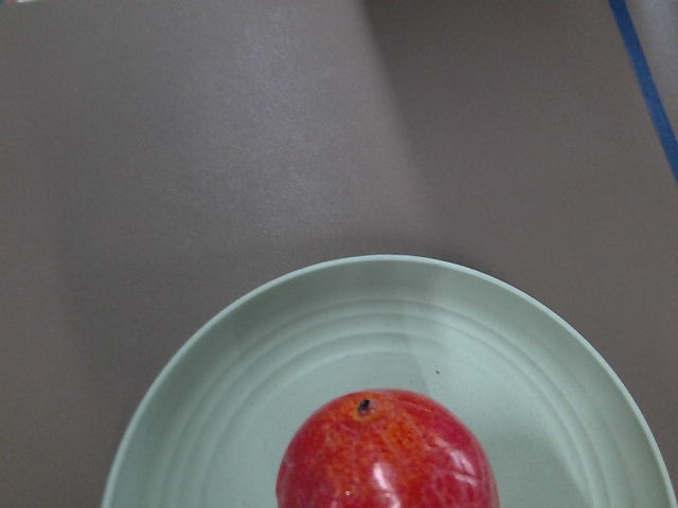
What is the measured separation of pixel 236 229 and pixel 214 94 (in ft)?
0.24

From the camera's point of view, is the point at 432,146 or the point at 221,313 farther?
the point at 432,146

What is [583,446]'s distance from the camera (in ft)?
0.70

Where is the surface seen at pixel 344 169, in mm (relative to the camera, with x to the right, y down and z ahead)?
(3, -42, 251)

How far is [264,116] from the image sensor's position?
0.26m

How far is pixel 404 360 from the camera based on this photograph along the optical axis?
0.736 ft

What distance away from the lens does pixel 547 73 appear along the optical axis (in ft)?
0.90

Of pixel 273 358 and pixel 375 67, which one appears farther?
pixel 375 67

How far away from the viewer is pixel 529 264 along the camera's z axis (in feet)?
0.81

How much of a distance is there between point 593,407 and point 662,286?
0.08m

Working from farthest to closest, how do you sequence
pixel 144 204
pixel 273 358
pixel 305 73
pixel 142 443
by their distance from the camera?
1. pixel 305 73
2. pixel 144 204
3. pixel 273 358
4. pixel 142 443

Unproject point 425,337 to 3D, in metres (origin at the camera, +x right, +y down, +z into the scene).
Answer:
(0.040, 0.039, 0.225)

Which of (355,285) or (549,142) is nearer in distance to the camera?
(355,285)

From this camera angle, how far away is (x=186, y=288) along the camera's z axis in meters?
0.23

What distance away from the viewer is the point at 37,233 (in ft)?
0.76

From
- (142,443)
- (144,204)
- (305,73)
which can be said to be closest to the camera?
(142,443)

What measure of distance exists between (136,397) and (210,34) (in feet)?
0.62

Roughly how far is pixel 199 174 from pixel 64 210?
6.6cm

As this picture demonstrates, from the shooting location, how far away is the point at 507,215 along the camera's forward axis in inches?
9.90

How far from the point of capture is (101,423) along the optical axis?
0.21m

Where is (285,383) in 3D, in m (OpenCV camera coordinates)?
(-0.024, 0.059, 0.218)

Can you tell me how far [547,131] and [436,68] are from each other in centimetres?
6.9

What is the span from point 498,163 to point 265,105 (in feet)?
0.41
